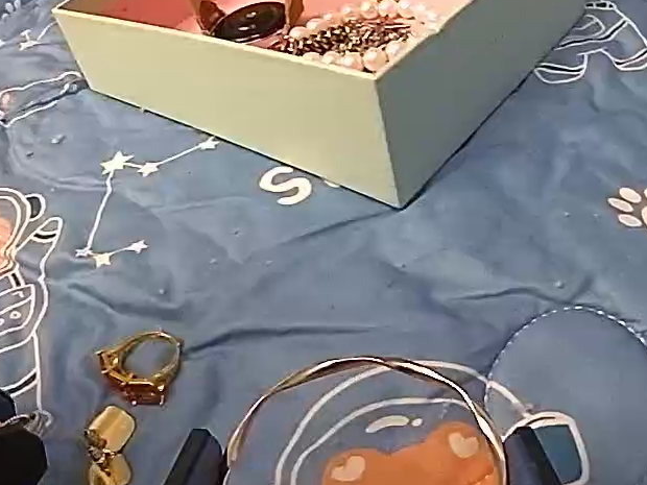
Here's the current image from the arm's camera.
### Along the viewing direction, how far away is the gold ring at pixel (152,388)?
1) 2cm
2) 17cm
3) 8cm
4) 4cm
2

